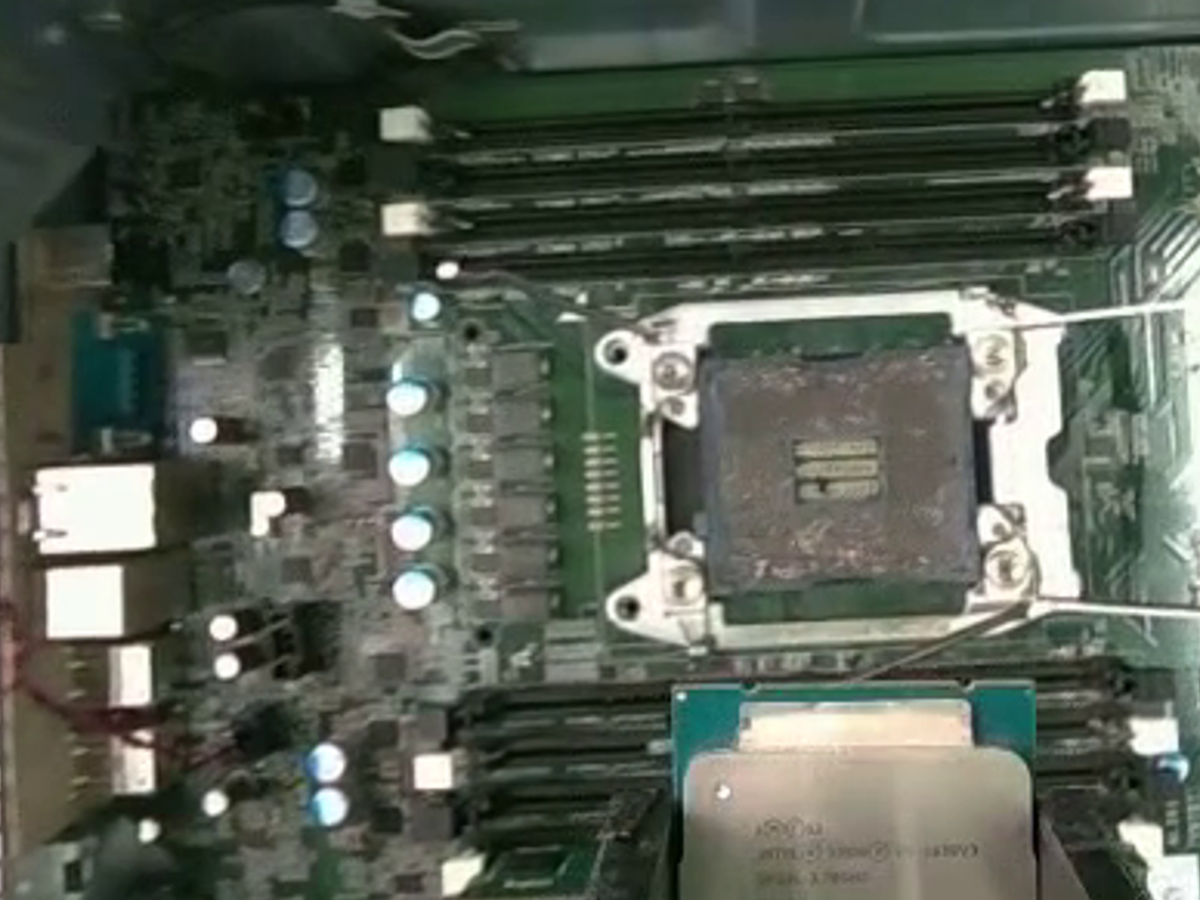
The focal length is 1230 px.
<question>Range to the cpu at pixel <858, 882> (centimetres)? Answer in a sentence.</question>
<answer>From the lens, the cpu at pixel <858, 882> is about 14.9 cm away.</answer>
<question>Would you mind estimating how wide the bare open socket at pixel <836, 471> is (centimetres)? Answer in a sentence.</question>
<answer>The estimated width of the bare open socket at pixel <836, 471> is 8.7 cm.</answer>
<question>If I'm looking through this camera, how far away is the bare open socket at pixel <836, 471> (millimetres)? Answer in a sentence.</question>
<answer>Seen from the camera, the bare open socket at pixel <836, 471> lies at a depth of 267 mm.</answer>
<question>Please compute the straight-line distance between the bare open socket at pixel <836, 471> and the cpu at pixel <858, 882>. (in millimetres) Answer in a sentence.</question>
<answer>The bare open socket at pixel <836, 471> and the cpu at pixel <858, 882> are 125 mm apart.</answer>
